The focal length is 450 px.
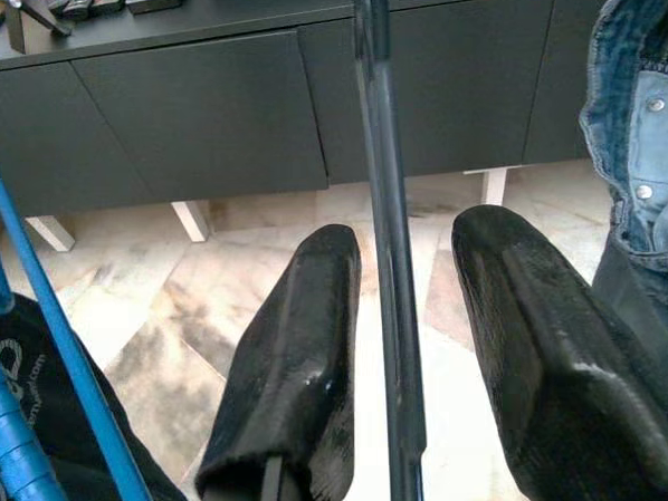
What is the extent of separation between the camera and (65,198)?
90.8 centimetres

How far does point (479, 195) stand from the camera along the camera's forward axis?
3.801 feet

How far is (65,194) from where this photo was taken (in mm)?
902

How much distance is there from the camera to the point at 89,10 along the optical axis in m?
0.797

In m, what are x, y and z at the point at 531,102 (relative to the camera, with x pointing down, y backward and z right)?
(-0.250, -0.752, 0.333)

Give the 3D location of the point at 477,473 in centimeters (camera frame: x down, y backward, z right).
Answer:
(36.2, -73.0, 23.3)

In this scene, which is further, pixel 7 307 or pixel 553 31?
pixel 553 31

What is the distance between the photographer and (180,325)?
3.409 feet

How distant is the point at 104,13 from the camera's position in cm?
79.7

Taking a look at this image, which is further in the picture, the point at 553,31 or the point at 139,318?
the point at 139,318

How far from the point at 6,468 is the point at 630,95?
0.326 meters

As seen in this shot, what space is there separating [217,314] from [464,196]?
2.234ft

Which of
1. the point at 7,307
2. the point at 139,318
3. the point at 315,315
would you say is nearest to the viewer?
the point at 315,315

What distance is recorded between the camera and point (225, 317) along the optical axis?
1035 mm

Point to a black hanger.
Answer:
(388, 262)

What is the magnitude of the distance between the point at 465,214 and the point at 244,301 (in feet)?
3.283

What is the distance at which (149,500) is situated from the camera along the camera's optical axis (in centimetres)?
13.0

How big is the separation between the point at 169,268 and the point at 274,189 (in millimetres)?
440
